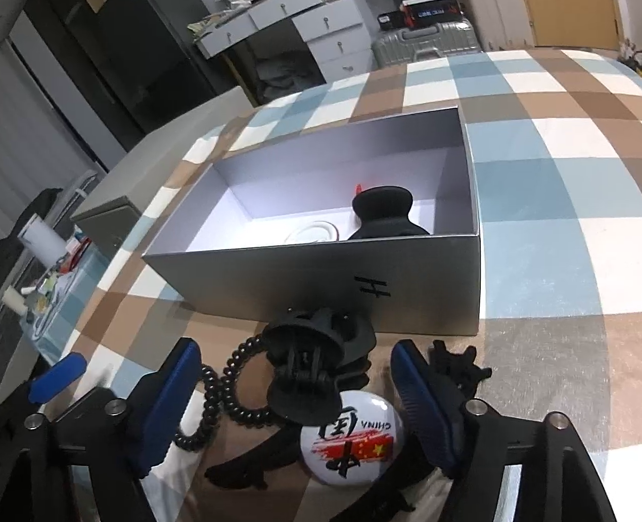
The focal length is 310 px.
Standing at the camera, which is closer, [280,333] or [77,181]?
[280,333]

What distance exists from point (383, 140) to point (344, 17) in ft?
4.951

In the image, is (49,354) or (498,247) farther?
(49,354)

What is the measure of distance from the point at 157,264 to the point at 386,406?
14.7 centimetres

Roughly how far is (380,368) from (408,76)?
1.257 feet

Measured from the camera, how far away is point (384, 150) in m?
0.171

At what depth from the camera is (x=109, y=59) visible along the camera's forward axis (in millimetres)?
1545

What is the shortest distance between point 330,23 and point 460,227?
1.564 metres

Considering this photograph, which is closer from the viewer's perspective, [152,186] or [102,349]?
[102,349]

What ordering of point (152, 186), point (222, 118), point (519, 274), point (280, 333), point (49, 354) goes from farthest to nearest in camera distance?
point (49, 354) → point (222, 118) → point (152, 186) → point (519, 274) → point (280, 333)

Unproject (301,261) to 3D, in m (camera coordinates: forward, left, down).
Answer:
(0.118, 0.008, 0.000)

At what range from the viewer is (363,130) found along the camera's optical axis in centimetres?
16.5

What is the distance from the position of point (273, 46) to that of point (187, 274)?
2.137 metres

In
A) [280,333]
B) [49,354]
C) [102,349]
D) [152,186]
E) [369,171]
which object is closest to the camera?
[280,333]

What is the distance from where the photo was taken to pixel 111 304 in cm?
28.0

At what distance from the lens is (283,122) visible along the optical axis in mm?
406

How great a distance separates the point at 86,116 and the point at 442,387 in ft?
10.573

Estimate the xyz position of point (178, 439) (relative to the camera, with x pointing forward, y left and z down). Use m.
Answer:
(0.138, 0.077, 0.099)

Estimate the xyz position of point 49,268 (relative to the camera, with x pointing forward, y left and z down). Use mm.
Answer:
(838, 1010, 29)

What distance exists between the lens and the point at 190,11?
1423 mm

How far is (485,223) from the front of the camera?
0.162 m

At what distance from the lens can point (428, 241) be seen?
90 mm

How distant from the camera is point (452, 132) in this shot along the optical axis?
14.7cm
